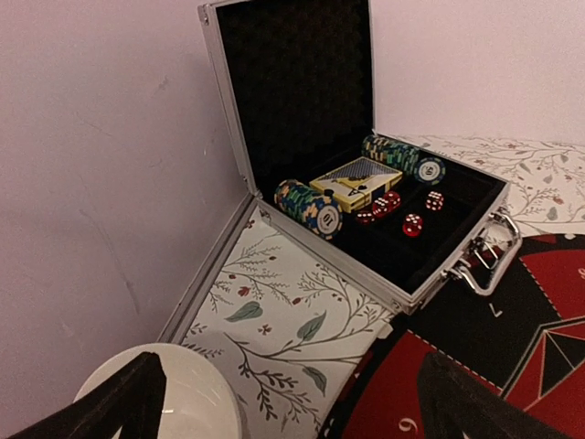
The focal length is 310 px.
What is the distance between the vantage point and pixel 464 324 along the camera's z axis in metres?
0.206

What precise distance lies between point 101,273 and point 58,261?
0.158ft

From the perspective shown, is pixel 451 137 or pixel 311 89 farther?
pixel 451 137

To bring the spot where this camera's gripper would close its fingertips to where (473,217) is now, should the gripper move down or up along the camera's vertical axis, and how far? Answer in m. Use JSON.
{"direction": "up", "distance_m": 0.051}

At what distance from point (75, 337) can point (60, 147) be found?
15.6 cm

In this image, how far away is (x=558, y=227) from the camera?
0.839 ft

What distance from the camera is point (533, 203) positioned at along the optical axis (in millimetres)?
293

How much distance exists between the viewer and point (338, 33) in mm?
306

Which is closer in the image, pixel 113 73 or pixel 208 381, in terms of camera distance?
pixel 208 381

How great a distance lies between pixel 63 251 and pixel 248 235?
0.195 meters

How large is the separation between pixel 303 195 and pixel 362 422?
0.701ft

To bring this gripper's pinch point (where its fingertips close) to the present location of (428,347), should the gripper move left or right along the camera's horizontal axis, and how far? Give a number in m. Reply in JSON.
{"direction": "right", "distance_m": 0.101}

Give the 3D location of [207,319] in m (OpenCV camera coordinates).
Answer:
(-0.074, 0.092, 0.261)

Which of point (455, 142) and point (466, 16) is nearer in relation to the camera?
point (466, 16)

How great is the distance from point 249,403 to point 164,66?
1.098 feet

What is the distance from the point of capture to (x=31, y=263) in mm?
173

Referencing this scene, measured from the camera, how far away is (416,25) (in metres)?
0.364

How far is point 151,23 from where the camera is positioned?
0.267 meters

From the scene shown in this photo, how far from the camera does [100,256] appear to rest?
23.8cm

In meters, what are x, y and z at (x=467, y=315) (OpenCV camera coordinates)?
(0.140, 0.079, 0.210)

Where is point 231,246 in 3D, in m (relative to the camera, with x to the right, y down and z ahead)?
(-0.065, 0.034, 0.342)

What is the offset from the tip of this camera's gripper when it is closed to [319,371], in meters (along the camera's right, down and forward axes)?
(0.021, 0.061, 0.112)

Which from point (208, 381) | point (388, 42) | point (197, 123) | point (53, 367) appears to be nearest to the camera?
point (208, 381)

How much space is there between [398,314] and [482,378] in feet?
0.278

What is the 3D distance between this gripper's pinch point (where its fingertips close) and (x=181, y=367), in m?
0.105

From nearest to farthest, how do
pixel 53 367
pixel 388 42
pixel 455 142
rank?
pixel 53 367 → pixel 388 42 → pixel 455 142

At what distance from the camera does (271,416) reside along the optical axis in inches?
7.19
